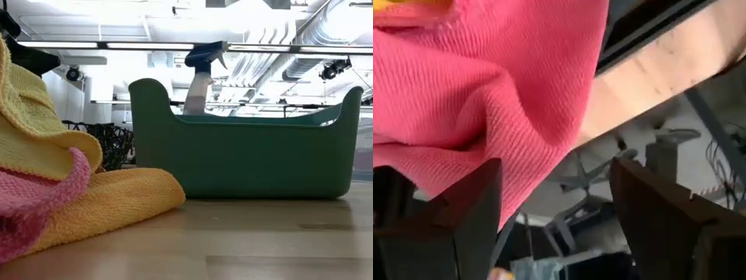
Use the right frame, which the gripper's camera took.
Q: What's the offset between my fingertips and the pink towel at x=447, y=84, per axis of my own frame (inches)? A rough figure will do. Use signs: + is right and up and forward.
A: (-2, 1, 1)
